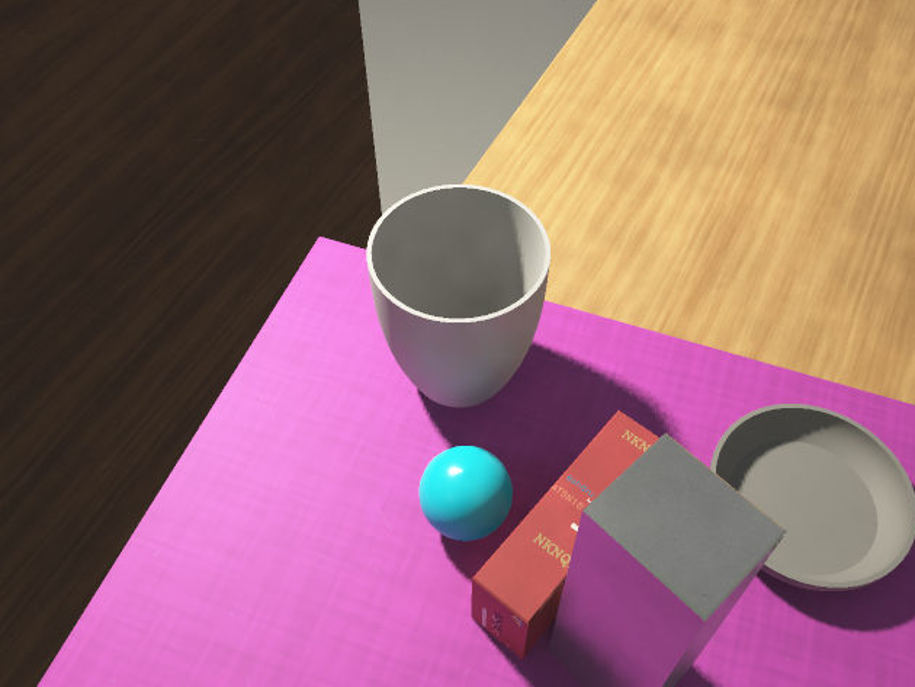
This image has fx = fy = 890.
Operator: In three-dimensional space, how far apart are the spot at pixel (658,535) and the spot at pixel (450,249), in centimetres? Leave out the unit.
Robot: 22
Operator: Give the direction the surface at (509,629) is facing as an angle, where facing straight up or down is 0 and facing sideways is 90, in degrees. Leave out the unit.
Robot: 90
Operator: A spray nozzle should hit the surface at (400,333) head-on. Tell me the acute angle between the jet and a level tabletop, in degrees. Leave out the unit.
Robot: 3
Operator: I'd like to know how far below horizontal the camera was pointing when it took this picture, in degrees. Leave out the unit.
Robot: 54
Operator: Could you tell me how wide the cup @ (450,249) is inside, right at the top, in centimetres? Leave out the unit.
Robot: 8
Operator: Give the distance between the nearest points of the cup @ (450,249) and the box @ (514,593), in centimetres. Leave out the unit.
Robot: 5
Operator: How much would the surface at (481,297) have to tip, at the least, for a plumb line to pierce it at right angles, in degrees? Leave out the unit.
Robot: 75
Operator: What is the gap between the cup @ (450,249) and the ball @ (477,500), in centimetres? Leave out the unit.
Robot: 3
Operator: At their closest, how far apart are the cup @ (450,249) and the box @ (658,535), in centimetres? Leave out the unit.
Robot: 10
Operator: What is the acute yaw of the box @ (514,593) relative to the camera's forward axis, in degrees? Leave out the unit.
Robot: 41
